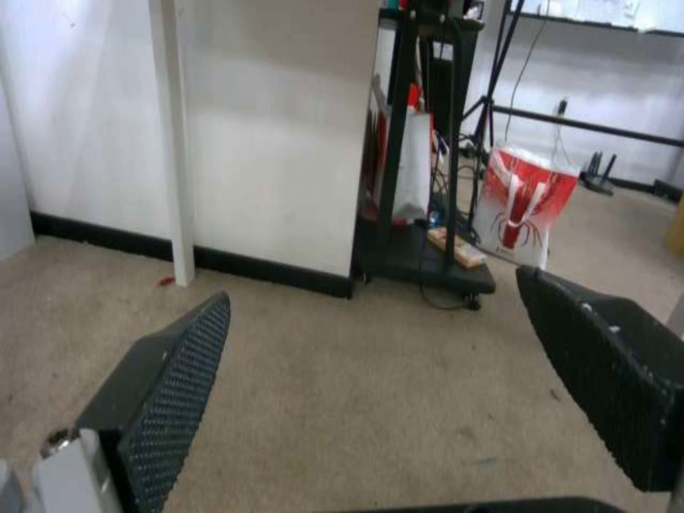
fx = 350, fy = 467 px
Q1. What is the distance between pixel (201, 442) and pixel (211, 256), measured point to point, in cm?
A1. ~46 centimeters

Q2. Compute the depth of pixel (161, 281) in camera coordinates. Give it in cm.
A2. ~89 centimeters

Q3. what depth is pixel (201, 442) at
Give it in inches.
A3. ~23 inches

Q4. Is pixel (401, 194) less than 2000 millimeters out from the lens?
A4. yes

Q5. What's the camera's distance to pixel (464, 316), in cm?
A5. ~97 centimeters

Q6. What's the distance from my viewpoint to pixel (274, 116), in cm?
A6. ~82 centimeters

